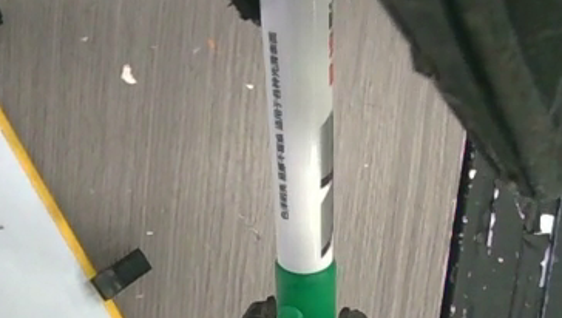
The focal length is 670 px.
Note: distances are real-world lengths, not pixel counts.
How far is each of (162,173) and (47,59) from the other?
0.263ft

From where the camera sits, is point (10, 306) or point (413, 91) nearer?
point (10, 306)

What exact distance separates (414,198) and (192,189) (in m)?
0.127

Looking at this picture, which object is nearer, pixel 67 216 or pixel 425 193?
pixel 67 216

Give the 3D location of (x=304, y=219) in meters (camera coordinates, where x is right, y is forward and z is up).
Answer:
(0.004, 0.107, -0.010)

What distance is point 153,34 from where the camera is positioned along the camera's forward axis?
0.358 m

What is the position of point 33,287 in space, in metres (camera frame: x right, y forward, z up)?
(-0.113, 0.304, -0.059)

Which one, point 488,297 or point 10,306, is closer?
point 10,306

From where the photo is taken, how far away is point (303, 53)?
9.6cm

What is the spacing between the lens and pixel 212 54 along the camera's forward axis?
36.3 centimetres

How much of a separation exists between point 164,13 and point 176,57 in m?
0.023

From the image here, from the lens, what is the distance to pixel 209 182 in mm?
364

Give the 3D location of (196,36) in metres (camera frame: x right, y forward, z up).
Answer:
(-0.043, 0.362, 0.063)

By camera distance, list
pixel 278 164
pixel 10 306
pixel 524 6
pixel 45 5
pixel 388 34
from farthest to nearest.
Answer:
pixel 388 34, pixel 45 5, pixel 10 306, pixel 278 164, pixel 524 6

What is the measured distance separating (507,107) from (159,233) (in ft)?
1.034

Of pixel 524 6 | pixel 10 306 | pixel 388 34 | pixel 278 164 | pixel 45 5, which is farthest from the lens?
pixel 388 34

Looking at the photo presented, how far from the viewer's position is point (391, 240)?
1.254ft

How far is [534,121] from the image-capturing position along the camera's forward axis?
6.2 cm

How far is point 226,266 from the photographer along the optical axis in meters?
0.367

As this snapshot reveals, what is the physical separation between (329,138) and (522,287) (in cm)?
33.4

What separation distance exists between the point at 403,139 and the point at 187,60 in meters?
0.127

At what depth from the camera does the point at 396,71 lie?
38.0 cm

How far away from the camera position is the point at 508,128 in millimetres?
63
